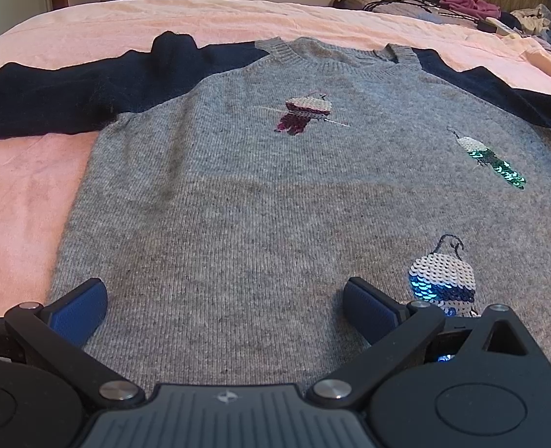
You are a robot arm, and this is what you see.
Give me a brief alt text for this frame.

Grey sweater with sequin ornaments, laid flat

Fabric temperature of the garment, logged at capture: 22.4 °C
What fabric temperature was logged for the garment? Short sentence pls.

The garment's fabric was logged at 22.4 °C.

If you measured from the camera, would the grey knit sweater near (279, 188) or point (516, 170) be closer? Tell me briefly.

The grey knit sweater near (279, 188) is closer.

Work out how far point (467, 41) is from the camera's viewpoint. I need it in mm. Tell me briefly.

Looks like 558mm.

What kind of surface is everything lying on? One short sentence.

It's lying on a pale pink-orange cloth.

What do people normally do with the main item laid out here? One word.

Wear

